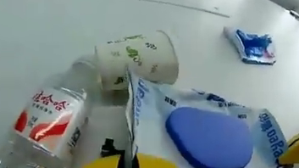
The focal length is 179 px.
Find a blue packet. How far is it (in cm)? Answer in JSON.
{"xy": [250, 44], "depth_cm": 32.0}
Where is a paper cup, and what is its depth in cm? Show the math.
Location: (138, 58)
Edge pixels: (100, 70), (175, 55)
Apparent span = sqrt((175 - 100)^2 + (70 - 55)^2) = 76 px
Actual span ≈ 7.7 cm
Depth = focal length * actual span / apparent span = 179 * 7.7 / 76 = 18.1 cm
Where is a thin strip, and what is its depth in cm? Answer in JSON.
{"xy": [183, 4], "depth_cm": 43.0}
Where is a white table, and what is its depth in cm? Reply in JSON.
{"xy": [21, 18], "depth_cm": 30.1}
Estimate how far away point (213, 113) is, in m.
0.164
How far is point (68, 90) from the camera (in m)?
0.142
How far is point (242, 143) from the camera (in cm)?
14.2
